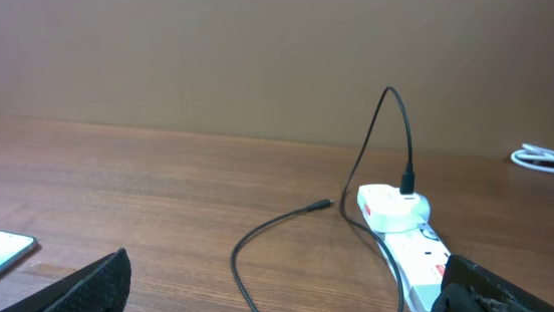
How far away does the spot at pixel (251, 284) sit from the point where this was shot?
32.5 cm
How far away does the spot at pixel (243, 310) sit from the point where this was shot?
29.8 cm
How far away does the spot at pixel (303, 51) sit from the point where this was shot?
57.5 cm
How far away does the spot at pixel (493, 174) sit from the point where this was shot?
53.5 cm
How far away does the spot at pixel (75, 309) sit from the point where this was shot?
7.4 cm
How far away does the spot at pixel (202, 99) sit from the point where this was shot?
65.0 cm
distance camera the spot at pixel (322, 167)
55.1 cm
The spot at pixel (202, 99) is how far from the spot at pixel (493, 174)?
54.5 cm
